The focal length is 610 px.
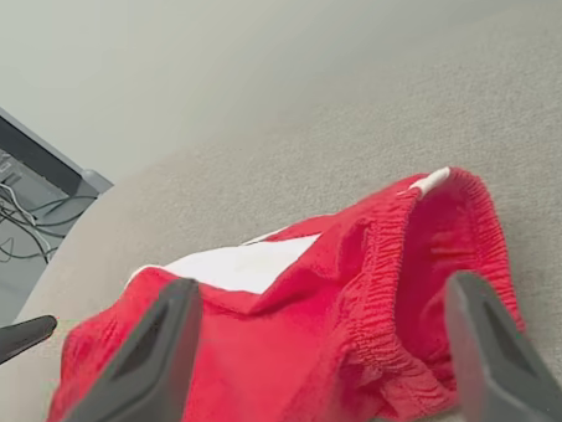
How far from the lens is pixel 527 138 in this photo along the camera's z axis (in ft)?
1.08

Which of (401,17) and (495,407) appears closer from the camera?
(495,407)

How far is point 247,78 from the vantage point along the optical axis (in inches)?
37.07

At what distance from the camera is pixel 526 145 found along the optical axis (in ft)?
1.07

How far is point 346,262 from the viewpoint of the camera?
0.29 metres

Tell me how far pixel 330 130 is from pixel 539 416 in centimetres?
41.9

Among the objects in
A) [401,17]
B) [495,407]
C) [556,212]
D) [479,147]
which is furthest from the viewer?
[401,17]

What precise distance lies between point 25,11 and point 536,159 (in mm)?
909

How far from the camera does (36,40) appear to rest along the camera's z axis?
1.03 m

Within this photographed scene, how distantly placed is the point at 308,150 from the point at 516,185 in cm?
20.4

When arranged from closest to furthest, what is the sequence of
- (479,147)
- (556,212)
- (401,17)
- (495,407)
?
(495,407)
(556,212)
(479,147)
(401,17)

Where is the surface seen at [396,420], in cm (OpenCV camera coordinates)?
(5.2, 9.3, 26.6)

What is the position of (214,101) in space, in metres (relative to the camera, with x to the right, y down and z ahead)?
(-0.107, -0.178, 1.007)

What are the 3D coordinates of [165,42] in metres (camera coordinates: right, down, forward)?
(-0.172, -0.253, 0.944)

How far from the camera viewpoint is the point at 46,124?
3.970 feet

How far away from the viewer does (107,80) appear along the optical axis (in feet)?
3.47

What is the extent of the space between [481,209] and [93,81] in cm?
92.4

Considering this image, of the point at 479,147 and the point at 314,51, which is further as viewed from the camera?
the point at 314,51

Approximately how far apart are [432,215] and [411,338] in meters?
0.06

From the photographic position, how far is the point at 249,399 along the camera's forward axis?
0.31 meters

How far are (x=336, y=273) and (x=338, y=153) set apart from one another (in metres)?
0.18

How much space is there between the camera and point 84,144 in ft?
4.03

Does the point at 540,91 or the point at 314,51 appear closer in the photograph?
the point at 540,91
